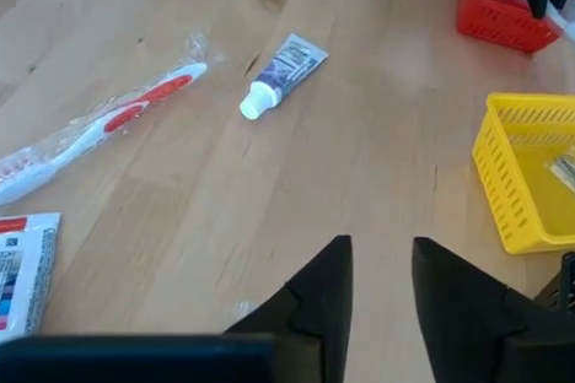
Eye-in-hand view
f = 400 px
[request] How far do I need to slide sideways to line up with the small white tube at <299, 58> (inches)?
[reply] Left: 2.0 in
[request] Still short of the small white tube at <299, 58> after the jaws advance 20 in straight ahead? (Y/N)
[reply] N
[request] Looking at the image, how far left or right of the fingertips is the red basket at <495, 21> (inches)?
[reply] Right: 5.1 in
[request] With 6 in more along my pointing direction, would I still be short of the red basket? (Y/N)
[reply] Y
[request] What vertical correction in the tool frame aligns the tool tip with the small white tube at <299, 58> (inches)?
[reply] Up: 1.6 in
